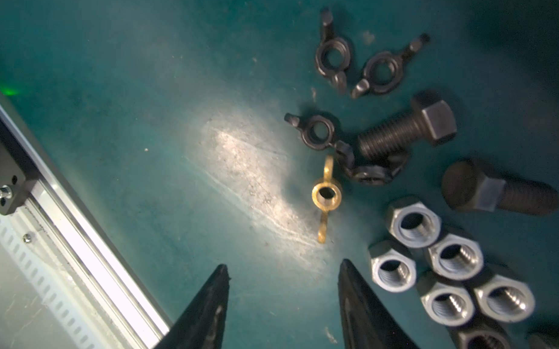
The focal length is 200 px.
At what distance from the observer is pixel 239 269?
0.525ft

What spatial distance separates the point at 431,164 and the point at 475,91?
0.128 ft

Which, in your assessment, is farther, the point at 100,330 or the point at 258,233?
the point at 100,330

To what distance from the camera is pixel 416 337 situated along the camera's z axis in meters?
0.139

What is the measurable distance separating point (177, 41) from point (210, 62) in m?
0.028

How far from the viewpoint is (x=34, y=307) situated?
8.91 inches

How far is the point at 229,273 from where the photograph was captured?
16.3 cm

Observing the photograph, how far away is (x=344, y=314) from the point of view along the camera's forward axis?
94 millimetres

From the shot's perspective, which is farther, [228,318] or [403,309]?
[228,318]

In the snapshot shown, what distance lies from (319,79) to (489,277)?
13.6cm

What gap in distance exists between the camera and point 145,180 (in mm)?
164

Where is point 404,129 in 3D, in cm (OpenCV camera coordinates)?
(6.3, -2.1, 10.4)

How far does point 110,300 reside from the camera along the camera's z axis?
0.200 m

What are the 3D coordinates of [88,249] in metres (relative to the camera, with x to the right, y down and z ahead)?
(-0.185, 0.068, 0.194)

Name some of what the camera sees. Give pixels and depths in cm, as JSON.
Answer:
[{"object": "brass wing nut", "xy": [325, 195], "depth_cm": 13.2}, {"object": "aluminium rail", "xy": [80, 236], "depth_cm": 19.3}]

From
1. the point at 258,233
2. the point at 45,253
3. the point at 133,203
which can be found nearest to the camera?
the point at 258,233

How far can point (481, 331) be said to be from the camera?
11.7 centimetres

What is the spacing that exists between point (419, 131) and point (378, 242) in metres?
0.067
